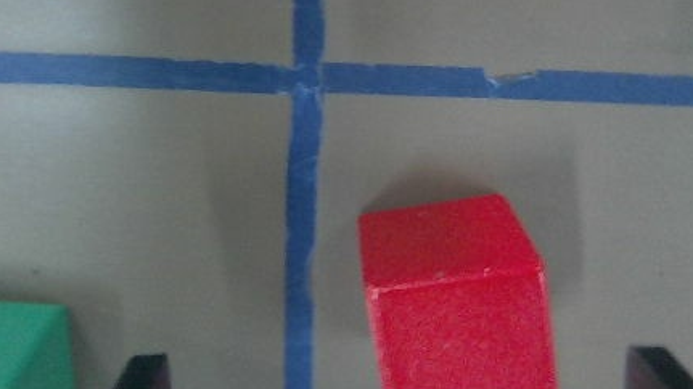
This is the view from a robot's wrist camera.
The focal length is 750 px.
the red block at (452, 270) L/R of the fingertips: right
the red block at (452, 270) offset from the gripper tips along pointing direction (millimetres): 48
